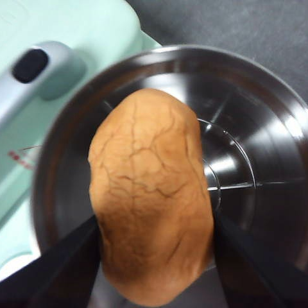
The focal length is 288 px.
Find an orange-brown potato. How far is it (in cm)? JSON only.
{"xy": [151, 191], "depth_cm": 10.8}
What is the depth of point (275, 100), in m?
0.159
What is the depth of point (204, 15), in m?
0.316
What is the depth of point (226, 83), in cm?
16.9
